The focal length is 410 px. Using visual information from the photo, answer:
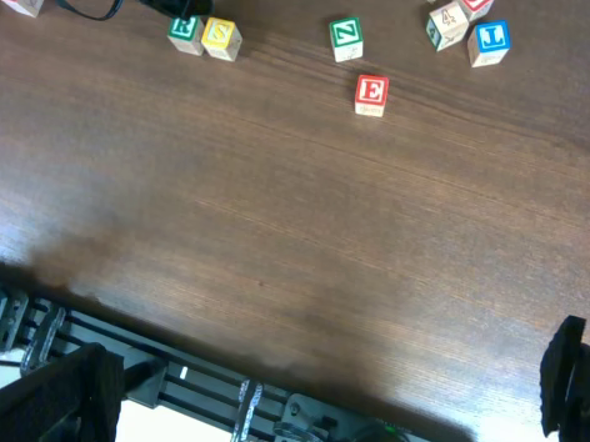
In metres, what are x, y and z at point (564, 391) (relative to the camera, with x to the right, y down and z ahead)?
(0.056, 0.035, 0.081)

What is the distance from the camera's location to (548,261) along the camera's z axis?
1.297 ft

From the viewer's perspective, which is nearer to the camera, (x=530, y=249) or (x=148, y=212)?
(x=530, y=249)

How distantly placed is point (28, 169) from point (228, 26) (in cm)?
29.0

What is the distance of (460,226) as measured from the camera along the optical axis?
41.2 cm

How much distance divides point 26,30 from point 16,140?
0.460ft

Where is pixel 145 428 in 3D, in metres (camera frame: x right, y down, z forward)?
(-0.157, 0.220, 0.432)

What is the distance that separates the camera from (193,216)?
0.46 meters

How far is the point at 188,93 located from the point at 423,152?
27.4 cm

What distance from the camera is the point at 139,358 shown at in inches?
16.62

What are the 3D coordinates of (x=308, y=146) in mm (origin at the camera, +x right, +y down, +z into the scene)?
(15, -81, 445)

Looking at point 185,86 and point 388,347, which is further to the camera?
point 185,86

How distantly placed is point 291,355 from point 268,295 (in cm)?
6.7

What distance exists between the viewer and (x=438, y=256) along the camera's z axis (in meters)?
0.41

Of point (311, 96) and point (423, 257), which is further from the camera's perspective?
point (311, 96)

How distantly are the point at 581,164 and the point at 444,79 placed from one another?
0.544ft

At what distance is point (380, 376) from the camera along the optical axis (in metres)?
0.41

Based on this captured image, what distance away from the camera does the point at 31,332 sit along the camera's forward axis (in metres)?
0.45

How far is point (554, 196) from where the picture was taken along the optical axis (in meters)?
0.40

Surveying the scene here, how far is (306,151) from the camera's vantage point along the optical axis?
44.4 cm

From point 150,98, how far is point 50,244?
8.04 inches
